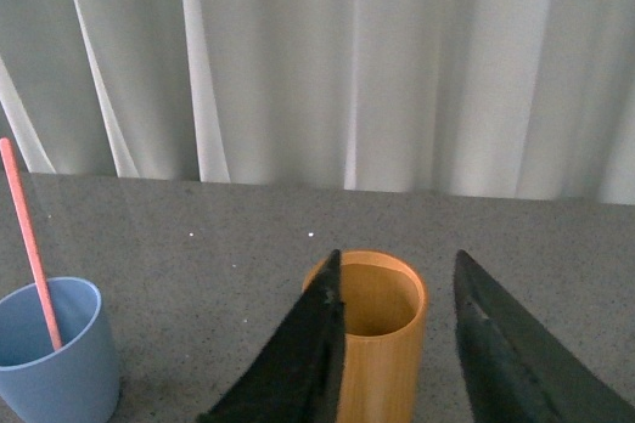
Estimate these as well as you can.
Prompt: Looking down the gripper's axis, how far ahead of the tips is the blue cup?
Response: Moving straight along its axis, the tool tip reaches the level of the blue cup after 11.7 cm.

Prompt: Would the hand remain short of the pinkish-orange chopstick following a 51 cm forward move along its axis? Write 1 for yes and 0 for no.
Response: 0

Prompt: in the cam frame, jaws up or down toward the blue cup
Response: To aim directly at the blue cup, the end effector must shift, in its own camera frame, down.

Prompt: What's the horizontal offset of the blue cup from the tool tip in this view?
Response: Laterally, the blue cup lies away from the gripper tips by 19.5 cm to the left.

